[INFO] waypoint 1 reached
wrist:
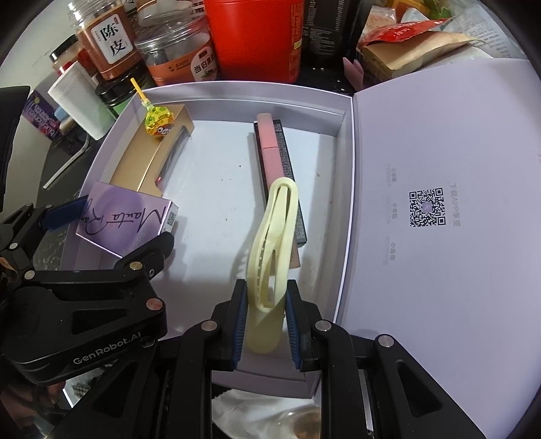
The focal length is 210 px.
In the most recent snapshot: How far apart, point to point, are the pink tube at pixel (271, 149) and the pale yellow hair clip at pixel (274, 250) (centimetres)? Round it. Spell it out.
Eight centimetres

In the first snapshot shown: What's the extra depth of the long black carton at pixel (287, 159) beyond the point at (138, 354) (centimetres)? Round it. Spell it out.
Eleven centimetres

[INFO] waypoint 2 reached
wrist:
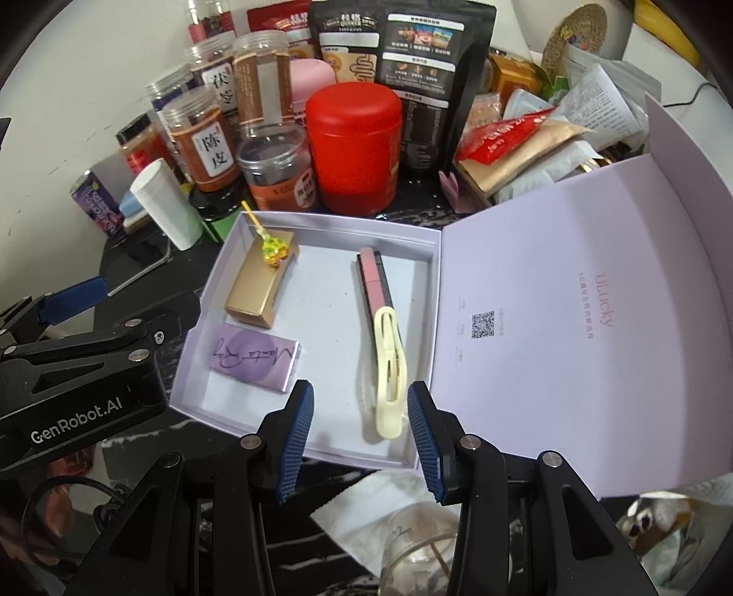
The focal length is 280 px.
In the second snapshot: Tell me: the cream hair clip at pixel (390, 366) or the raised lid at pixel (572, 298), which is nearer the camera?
The raised lid

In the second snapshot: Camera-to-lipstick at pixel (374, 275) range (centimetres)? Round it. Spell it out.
Twenty-seven centimetres

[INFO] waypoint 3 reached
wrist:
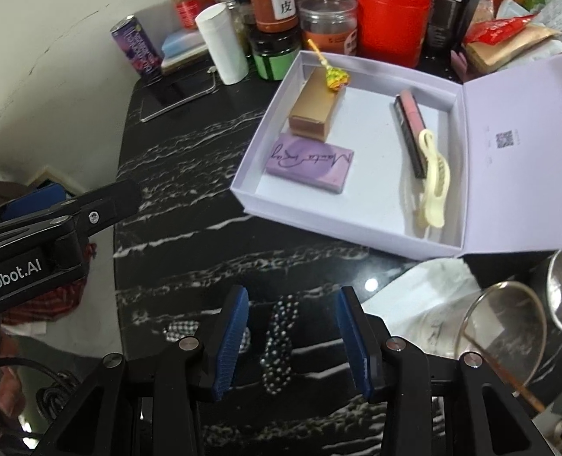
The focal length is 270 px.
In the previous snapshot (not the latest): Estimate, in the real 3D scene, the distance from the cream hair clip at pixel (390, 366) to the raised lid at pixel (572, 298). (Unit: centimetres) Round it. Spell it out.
Fifteen centimetres

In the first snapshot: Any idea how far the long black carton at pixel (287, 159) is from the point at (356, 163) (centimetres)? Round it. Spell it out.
Six centimetres

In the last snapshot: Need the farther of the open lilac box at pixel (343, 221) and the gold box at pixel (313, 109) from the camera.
The gold box

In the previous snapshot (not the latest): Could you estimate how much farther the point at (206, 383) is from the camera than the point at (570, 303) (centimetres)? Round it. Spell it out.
Twelve centimetres

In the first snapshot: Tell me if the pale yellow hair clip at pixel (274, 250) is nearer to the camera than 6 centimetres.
No

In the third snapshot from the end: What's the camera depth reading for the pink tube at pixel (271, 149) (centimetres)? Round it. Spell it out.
Fifteen centimetres

